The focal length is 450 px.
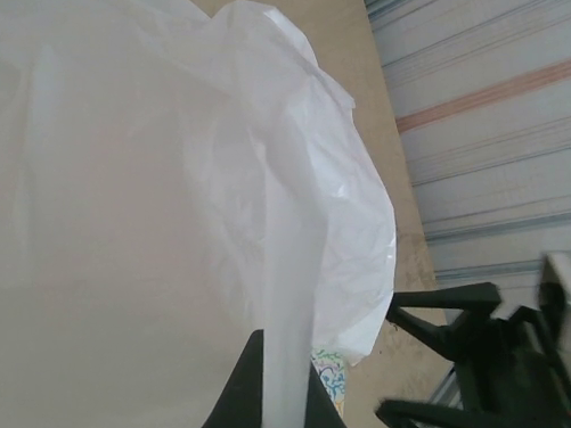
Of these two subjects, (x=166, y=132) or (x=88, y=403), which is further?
(x=166, y=132)

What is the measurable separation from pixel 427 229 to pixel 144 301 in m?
0.640

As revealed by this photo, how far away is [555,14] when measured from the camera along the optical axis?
67.6cm

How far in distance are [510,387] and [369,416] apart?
0.319 metres

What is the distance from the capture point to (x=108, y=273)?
31.6 cm

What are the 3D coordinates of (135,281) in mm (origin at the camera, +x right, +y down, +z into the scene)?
(-113, 51, 330)

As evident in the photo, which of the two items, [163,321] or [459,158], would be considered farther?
[459,158]

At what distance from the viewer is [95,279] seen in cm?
30.7

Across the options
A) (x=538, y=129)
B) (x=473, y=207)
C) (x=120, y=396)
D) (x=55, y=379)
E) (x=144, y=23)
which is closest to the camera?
(x=55, y=379)

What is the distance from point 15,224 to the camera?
0.274 meters

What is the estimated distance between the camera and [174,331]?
0.345m

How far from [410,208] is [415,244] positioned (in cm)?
6.1

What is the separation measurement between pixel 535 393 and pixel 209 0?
0.448m

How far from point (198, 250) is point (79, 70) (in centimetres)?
17.2

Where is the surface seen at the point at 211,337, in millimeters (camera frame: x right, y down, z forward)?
(-61, 102, 369)

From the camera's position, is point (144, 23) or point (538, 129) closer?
point (144, 23)

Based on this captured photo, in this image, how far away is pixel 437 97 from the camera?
0.801m

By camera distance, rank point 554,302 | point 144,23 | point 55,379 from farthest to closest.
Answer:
point 144,23 > point 55,379 > point 554,302

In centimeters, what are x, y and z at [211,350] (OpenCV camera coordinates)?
(-6.1, 11.2, 36.7)

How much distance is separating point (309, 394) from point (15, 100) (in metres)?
0.295

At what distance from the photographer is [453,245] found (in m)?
0.828

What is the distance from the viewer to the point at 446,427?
0.236m

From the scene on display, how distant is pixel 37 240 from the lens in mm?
282
